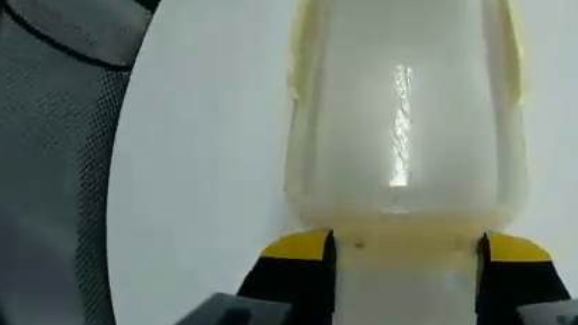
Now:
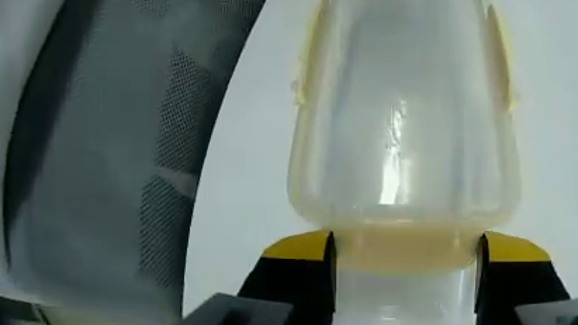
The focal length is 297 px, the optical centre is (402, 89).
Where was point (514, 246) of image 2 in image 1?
on the gripper
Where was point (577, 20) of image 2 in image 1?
out of view
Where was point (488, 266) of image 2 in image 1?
on the gripper
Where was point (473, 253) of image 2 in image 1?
on the gripper
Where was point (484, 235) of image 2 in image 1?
on the gripper
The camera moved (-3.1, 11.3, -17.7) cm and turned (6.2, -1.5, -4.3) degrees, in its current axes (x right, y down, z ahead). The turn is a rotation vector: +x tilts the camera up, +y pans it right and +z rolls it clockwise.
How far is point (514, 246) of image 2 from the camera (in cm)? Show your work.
Match in image 1: it moves with the camera, so can't triangulate
Estimated depth: about 9.1 cm
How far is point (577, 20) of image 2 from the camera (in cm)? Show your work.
Match in image 1: out of view, so can't triangulate
Estimated depth: about 33.8 cm
